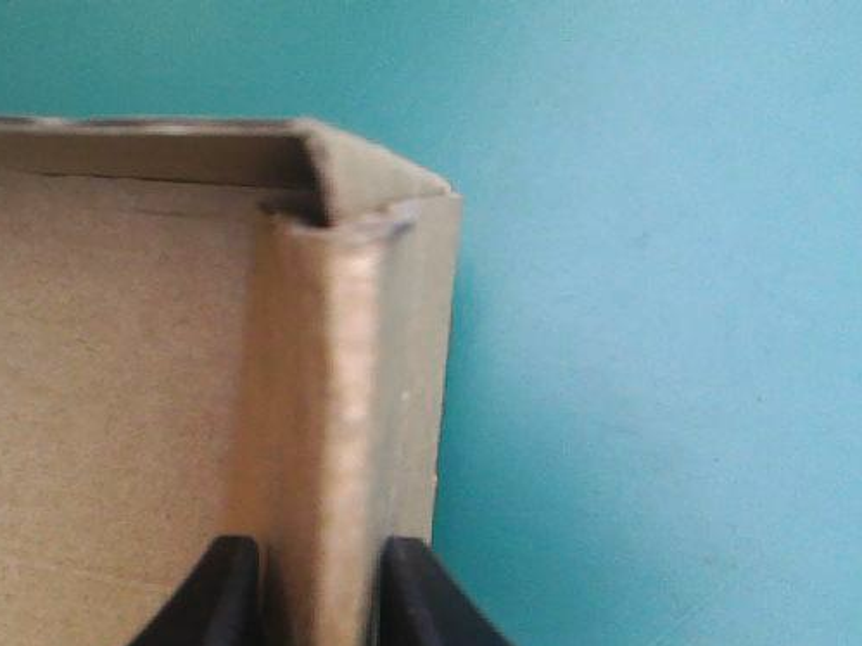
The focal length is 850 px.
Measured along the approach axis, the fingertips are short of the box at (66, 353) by 92 millimetres.
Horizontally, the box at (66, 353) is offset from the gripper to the left.
